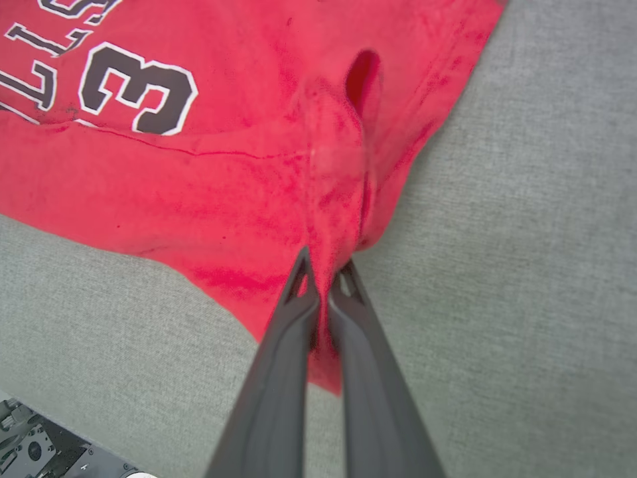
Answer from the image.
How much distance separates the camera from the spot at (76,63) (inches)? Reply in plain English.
Approximately 7.6 inches.
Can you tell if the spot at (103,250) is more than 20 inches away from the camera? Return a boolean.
False
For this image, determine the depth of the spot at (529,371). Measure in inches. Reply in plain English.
The camera is 5.2 inches from the spot at (529,371).
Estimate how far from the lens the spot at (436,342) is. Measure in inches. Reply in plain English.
The spot at (436,342) sits about 5.5 inches away.
